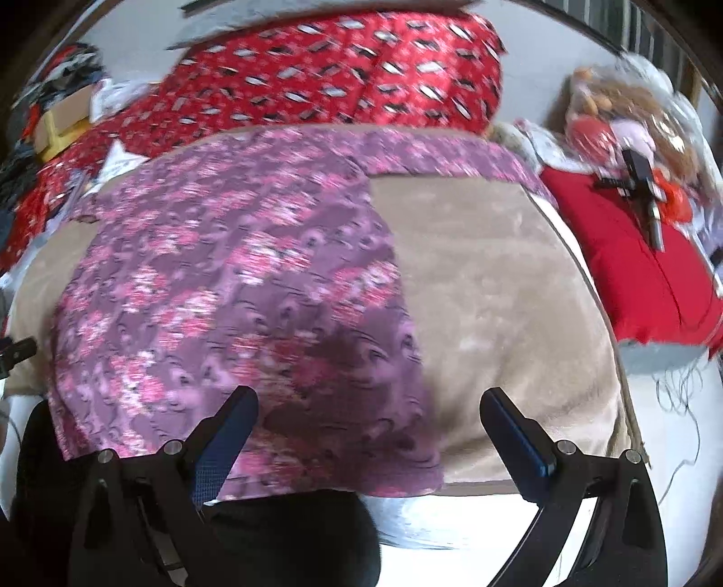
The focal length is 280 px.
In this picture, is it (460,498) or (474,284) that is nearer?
(460,498)

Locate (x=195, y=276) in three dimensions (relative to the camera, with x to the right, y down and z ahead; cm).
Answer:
(-15.1, -2.9, 21.0)

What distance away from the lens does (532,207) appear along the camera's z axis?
0.288m

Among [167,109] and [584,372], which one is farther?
[167,109]

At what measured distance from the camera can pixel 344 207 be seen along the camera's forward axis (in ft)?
0.830

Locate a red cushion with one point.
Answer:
(641, 275)

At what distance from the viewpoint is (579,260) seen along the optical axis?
0.814ft

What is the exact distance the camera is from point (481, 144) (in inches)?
15.43

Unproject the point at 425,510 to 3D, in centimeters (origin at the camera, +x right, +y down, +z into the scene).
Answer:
(4.5, 15.5, 16.9)

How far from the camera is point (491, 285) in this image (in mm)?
219

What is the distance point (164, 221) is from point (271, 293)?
207 millimetres

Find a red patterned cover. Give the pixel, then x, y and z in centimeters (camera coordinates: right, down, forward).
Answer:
(343, 76), at (-4.8, -47.5, 41.9)

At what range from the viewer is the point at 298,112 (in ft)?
1.589

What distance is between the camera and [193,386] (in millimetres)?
169

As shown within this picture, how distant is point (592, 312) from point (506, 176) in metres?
0.228

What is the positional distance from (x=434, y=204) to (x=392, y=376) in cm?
20.0

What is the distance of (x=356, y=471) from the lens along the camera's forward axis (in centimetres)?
15.1

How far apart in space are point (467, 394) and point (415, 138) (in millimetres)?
416

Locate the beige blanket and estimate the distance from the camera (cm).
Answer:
(505,316), 20.3 cm

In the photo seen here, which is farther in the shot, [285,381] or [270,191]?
[270,191]
